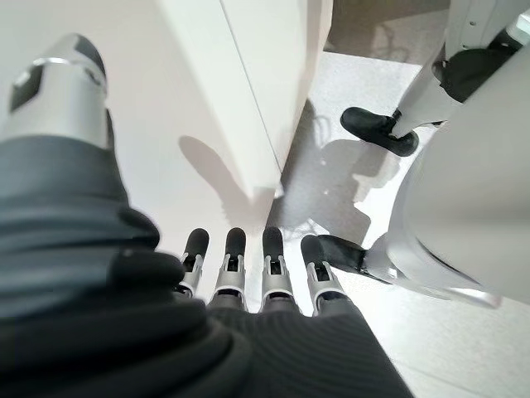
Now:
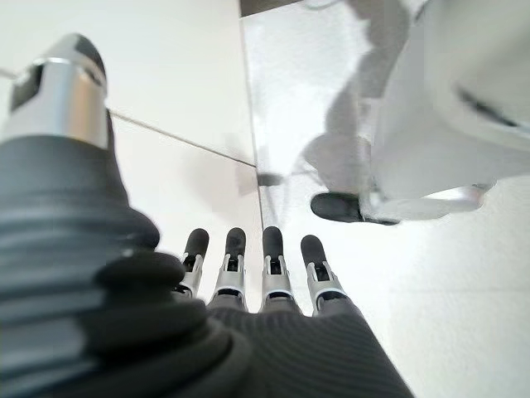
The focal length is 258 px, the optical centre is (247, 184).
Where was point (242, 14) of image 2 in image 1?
[325, 49]
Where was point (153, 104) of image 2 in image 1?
[249, 63]
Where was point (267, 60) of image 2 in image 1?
[329, 94]
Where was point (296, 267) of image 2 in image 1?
hidden
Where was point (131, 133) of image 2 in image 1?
[229, 71]
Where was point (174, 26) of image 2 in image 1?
[284, 18]
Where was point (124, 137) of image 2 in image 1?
[225, 69]
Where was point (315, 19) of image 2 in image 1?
[385, 78]
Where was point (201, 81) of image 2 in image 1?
[280, 75]
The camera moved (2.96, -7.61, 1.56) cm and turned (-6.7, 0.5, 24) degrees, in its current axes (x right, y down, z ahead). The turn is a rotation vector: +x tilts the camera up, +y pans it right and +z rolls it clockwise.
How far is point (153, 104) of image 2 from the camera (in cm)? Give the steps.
In image 1: (249, 63)
Lens distortion: small
Corrected for the turn = (249, 63) rotated by (6.7, -0.5, -24) degrees = (188, 36)
Parallax in y = 36 - 104 = -68 px
Pixels from centre = 36 - 184 = -148 px
Depth = (focal length * move down - pixels from centre * move ahead) / parallax = (258 * (-7.61) - (-148) * 1.56) / (-68) = (-1963.38 - (-230.88)) / (-68) = -1732.5 / (-68) = 25.5 cm
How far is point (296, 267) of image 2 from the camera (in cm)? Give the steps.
In image 1: hidden, so can't triangulate
Estimated depth ≈ 60.9 cm
